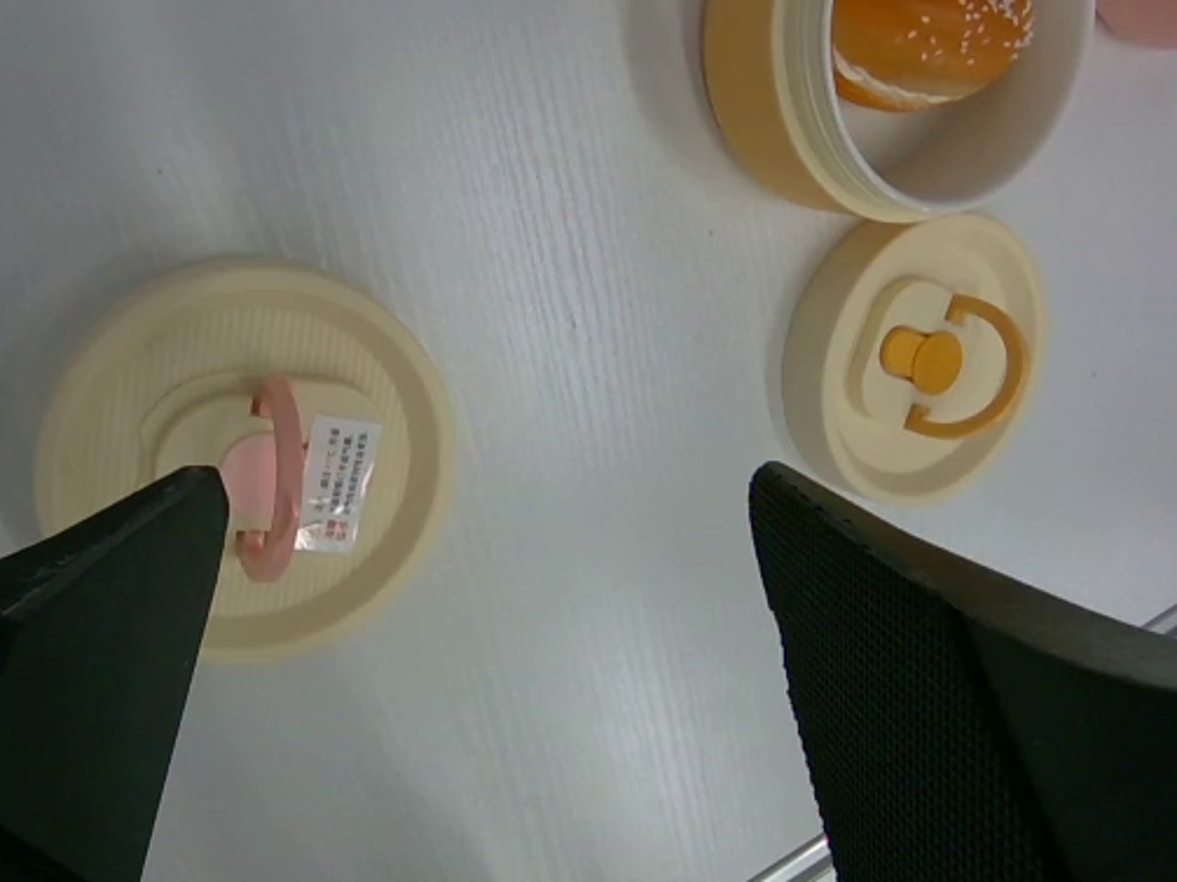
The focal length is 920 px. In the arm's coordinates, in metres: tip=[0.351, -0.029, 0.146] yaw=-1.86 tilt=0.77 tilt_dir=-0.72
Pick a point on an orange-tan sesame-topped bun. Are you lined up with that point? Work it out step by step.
Orange-tan sesame-topped bun: pixel (932, 24)
Going straight down, the gripper lands at: (328, 369)
Gap right in the picture ≈ 0.167 m
Gap up in the picture ≈ 0.095 m
Picture right, in the arm's axes = (cos(yaw), sin(yaw)) = (cos(-1.86), sin(-1.86)) = (-0.285, -0.958)
Picture up, in the arm's axes = (-sin(yaw), cos(yaw)) = (0.958, -0.285)
Move = gap right * picture right + gap up * picture up = 0.167 * (-0.285, -0.958) + 0.095 * (0.958, -0.285) = (0.043, -0.187) m
Target = tip + move = (0.351, -0.029) + (0.043, -0.187) = (0.394, -0.216) m
Length of the move = sqrt(0.043^2 + (-0.187)^2) = 0.192 m
Lined up (within 0.02 m)? 0.192 >= 0.02, so no
